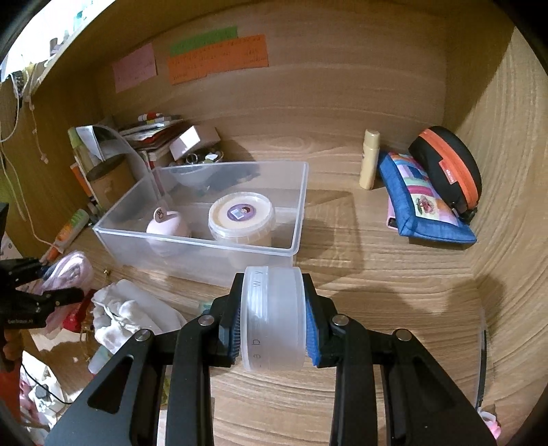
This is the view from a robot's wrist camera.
farther from camera: point (334, 95) or point (331, 252)? -> Point (334, 95).
How far is point (296, 283) from where the picture was taken? -> ~9.7 cm.
Camera-to-point (158, 165) range? -> ~34.0 cm.
